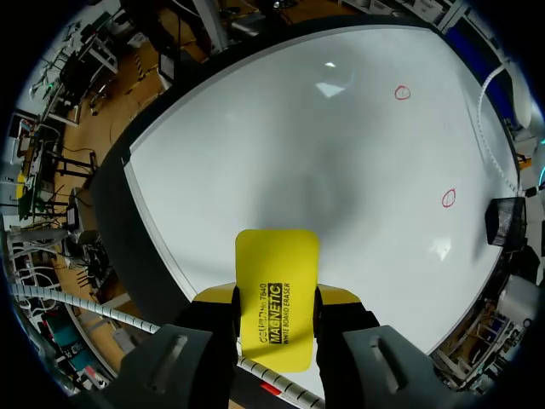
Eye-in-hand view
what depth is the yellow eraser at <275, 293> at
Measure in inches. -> It's 3.5 inches away.
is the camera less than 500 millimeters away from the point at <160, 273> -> Yes
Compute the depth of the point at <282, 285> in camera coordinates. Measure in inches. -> Maybe 3.5 inches.
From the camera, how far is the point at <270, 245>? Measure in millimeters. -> Looks like 92 millimeters.
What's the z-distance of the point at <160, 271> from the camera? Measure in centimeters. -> Roughly 18.2 centimeters.
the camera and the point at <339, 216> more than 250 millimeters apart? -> No
